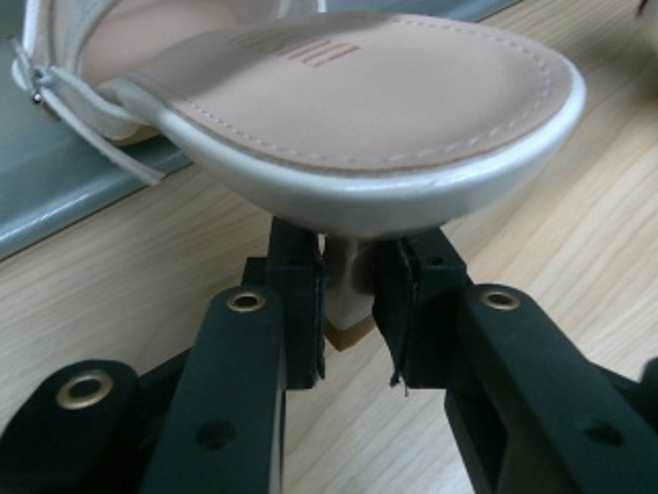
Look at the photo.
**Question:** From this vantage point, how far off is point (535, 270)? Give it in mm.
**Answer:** 166mm

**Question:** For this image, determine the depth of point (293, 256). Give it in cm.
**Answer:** 8.8cm

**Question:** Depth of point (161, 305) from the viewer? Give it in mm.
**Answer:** 141mm

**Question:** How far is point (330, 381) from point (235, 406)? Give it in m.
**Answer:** 0.087m

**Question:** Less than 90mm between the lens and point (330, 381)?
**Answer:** No

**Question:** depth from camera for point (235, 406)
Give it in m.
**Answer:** 0.056m

